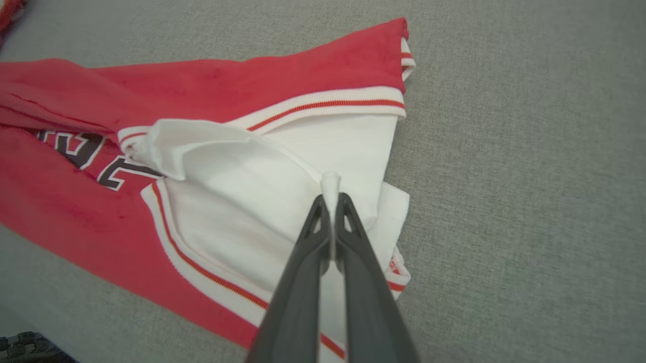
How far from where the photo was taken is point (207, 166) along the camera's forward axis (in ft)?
0.439

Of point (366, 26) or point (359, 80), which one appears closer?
point (359, 80)

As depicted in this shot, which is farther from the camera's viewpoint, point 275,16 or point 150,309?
point 275,16

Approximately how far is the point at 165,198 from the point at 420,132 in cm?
15.8

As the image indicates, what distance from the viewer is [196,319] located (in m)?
0.136

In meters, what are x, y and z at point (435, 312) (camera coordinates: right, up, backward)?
(0.056, -0.067, -0.123)

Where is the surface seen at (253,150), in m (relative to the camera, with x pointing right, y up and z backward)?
(-0.037, 0.015, -0.131)

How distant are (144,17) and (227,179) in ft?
0.777

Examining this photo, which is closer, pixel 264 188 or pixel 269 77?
pixel 264 188

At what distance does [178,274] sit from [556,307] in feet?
0.645

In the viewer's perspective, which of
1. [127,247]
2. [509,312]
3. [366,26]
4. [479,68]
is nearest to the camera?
[509,312]

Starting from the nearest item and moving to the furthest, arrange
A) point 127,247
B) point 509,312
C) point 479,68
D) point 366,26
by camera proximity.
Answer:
point 509,312 < point 127,247 < point 479,68 < point 366,26

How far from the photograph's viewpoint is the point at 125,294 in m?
0.151

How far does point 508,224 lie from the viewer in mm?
132

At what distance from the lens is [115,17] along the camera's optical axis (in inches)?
9.86

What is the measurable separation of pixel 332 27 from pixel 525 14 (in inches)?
6.14

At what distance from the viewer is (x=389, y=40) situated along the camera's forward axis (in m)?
0.146

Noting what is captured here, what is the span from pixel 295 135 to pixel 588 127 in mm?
180

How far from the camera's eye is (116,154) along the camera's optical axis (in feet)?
0.576

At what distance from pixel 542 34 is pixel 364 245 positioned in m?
0.229

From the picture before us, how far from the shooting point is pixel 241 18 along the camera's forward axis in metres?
0.219

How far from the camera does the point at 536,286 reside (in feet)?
0.395

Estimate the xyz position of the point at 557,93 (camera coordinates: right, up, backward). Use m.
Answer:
(0.155, 0.057, -0.158)
